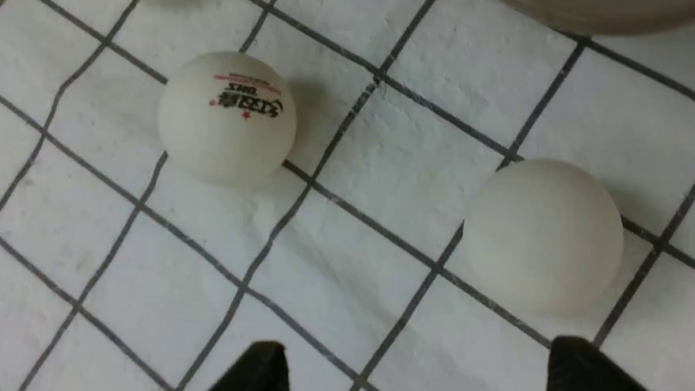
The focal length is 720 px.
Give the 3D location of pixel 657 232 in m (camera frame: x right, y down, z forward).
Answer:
(0.086, 0.010, 0.195)

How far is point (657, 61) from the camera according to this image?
20.5 cm

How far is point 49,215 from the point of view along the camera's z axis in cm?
26.4

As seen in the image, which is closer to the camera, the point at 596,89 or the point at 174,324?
the point at 596,89

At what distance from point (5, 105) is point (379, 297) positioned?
0.166 meters

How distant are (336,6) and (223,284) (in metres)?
0.099

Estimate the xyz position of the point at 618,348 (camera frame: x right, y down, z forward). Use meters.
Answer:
(0.074, 0.042, 0.192)

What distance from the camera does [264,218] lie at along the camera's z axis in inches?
9.21

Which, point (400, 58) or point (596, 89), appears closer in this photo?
point (596, 89)

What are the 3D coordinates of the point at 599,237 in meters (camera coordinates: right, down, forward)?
(0.062, 0.010, 0.173)

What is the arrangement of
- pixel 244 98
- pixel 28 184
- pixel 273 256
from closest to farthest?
pixel 244 98, pixel 273 256, pixel 28 184

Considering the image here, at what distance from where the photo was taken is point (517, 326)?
20.2 centimetres

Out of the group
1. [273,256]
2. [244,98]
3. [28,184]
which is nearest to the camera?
[244,98]

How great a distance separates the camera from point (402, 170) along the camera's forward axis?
0.731 ft

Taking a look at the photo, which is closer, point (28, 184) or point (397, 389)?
point (397, 389)

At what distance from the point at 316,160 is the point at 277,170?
0.014 meters

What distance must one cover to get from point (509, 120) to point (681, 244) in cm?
6.1

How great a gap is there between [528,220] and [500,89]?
2.19 inches

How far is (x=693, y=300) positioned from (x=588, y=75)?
7.1 centimetres

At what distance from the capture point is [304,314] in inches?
8.77

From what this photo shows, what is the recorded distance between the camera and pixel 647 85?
0.205 metres

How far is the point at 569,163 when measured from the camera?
20.7cm

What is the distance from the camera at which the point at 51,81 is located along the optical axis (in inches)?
10.84
